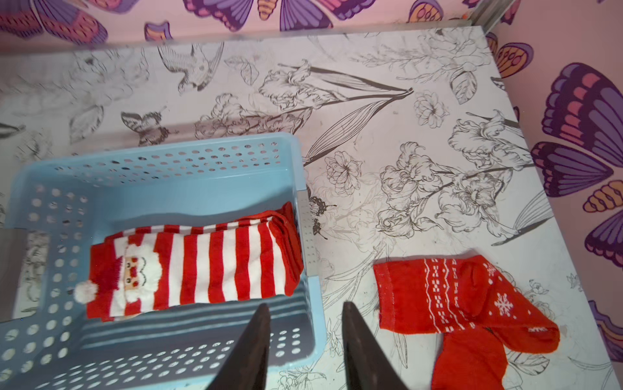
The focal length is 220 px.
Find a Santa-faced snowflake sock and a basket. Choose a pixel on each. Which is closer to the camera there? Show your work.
Santa-faced snowflake sock: at (161, 267), depth ~ 24.4 cm
Basket: at (198, 183), depth ~ 30.9 cm
Depths: 24.4 < 30.9
Closer: Santa-faced snowflake sock
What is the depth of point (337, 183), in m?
0.319
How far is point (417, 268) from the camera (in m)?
0.282
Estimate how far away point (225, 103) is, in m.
0.349
